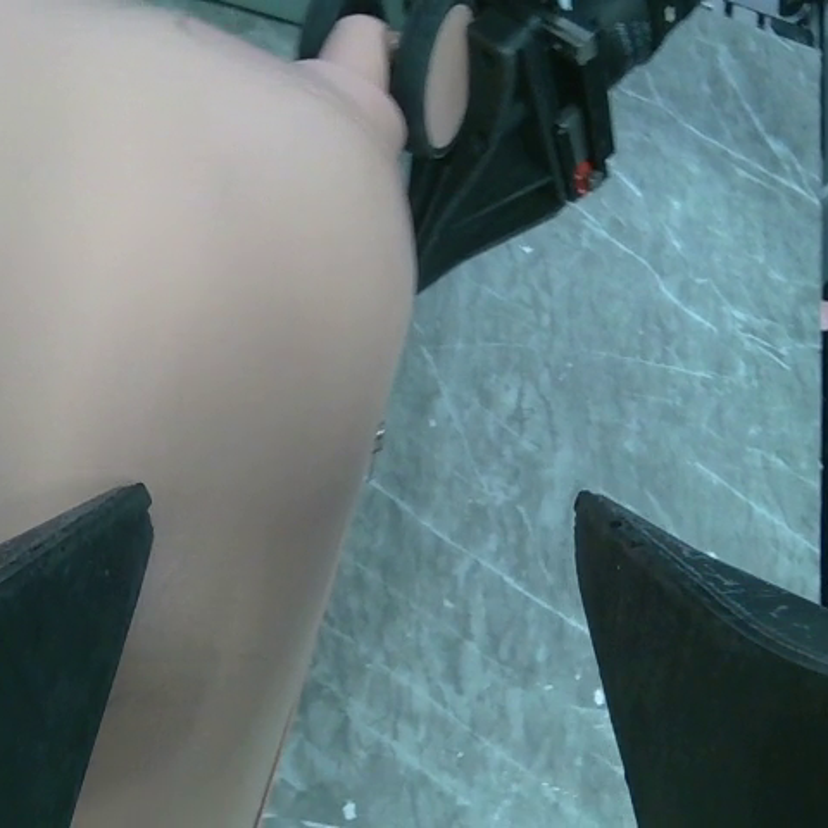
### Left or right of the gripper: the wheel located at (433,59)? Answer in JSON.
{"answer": "right"}

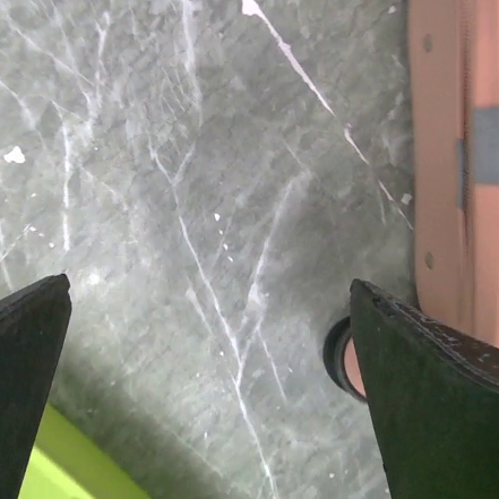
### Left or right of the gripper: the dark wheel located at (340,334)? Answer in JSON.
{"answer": "right"}

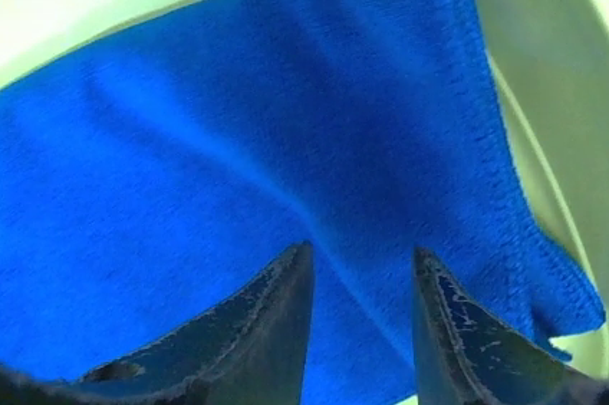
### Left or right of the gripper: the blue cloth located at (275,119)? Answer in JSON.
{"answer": "left"}

